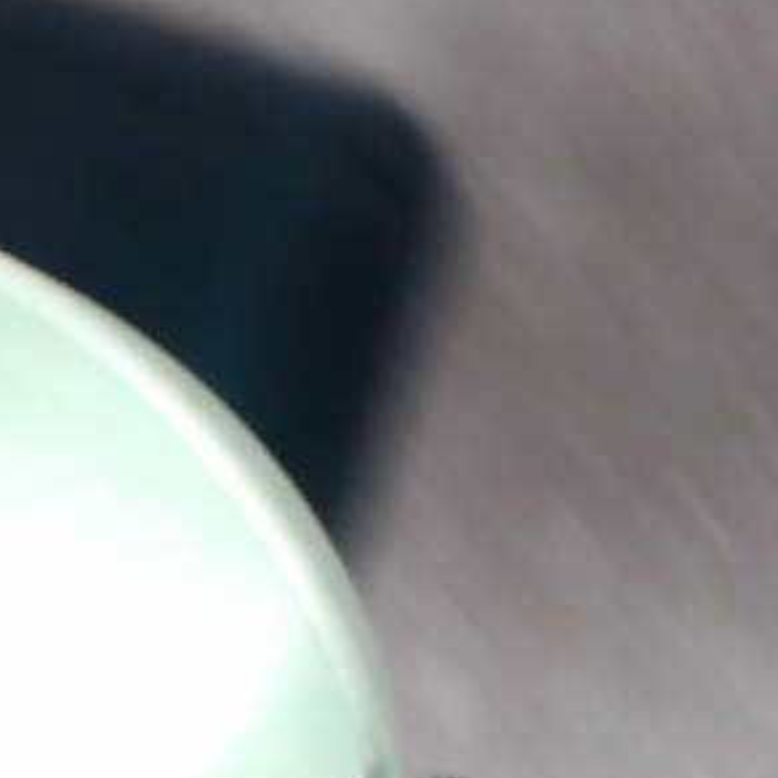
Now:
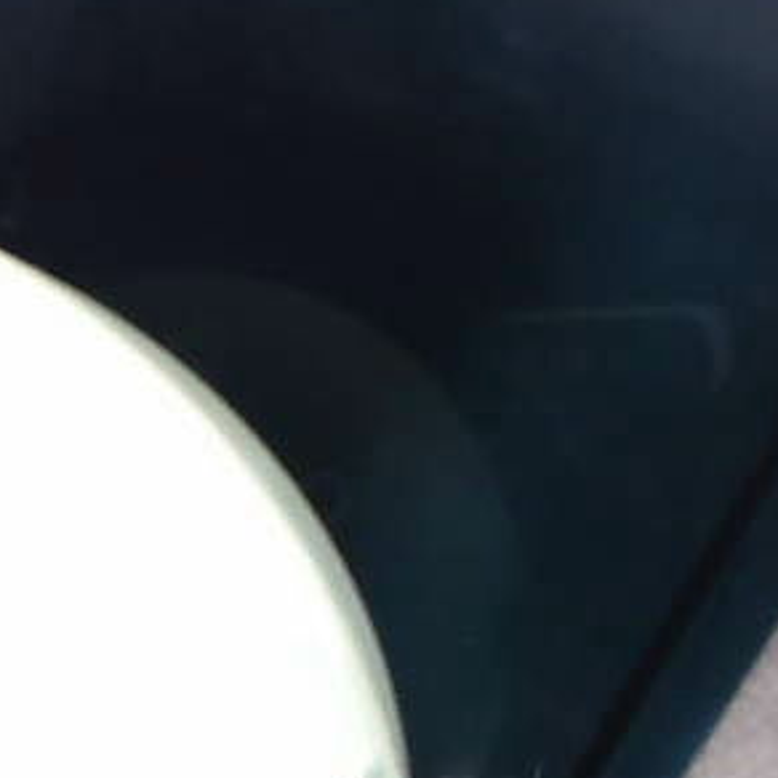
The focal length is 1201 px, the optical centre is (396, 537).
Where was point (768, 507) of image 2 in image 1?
[335, 425]
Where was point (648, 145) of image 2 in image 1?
[244, 245]
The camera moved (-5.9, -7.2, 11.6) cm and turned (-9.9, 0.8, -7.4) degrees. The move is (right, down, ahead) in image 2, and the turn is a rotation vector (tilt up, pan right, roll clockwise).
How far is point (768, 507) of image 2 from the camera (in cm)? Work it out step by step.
Same point in image 1: (335, 425)
Lens distortion: small
Corrected for the turn = (335, 425) rotated by (9.9, -0.8, 7.4) degrees = (345, 202)
Parallax in x = 345 - 768 = -423 px
Pixels from centre = 345 - 396 = -51 px
Depth = (focal length × move right - pixels from centre × move ahead) / parallax = (1201 × (-5.9) - (-51) × 11.6) / (-423) = (-7085.9 - (-591.6)) / (-423) = -6494.3 / (-423) = 15.4 cm
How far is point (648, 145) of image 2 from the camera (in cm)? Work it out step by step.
Same point in image 1: (244, 245)
Lens distortion: small
Corrected for the turn = (244, 245) rotated by (9.9, -0.8, 7.4) degrees = (272, -7)
Parallax in x = 272 - 648 = -376 px
Pixels from centre = 272 - 396 = -124 px
Depth = (focal length × move right - pixels from centre × move ahead) / parallax = (1201 × (-5.9) - (-124) × 11.6) / (-376) = (-7085.9 - (-1438.4)) / (-376) = -5647.5 / (-376) = 15.0 cm
